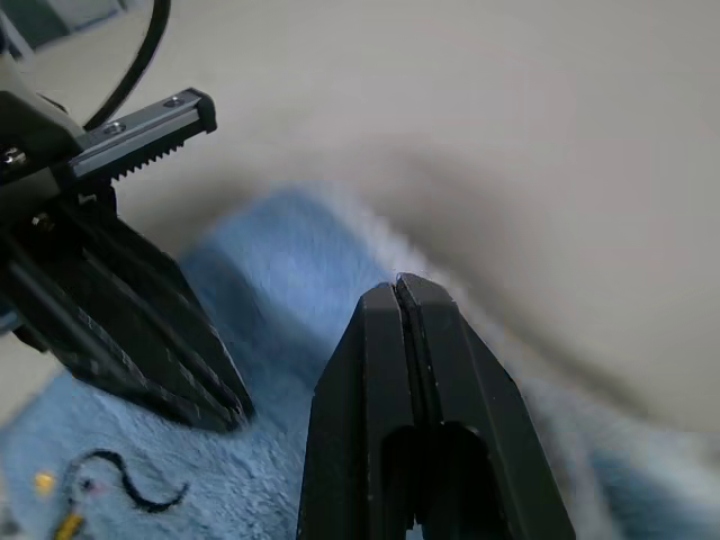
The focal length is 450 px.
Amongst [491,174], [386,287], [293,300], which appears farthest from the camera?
[491,174]

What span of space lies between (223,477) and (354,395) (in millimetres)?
47

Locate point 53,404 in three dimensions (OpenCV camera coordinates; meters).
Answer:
(-0.083, 0.037, 0.121)

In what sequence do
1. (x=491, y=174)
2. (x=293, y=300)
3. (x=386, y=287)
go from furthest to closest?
1. (x=491, y=174)
2. (x=293, y=300)
3. (x=386, y=287)

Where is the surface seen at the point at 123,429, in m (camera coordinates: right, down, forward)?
(-0.058, 0.040, 0.110)

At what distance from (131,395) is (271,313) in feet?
0.140

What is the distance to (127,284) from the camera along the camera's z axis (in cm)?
10.6

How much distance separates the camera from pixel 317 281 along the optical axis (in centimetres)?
12.6

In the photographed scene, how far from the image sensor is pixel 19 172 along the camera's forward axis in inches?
4.16

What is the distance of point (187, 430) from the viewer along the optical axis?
107mm

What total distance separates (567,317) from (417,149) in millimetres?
117

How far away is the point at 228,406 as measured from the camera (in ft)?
0.300

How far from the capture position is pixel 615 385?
0.393ft

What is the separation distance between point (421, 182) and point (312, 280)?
0.319 feet

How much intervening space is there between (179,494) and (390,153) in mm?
174

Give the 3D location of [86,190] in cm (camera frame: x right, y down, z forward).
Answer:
(-7.3, -2.1, 12.0)

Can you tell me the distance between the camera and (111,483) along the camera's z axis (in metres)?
0.110

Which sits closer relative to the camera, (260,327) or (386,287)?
(386,287)

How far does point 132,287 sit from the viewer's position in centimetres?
10.6

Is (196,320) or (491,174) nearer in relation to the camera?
(196,320)

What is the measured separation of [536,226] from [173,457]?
0.142 meters

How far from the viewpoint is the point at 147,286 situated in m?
0.106
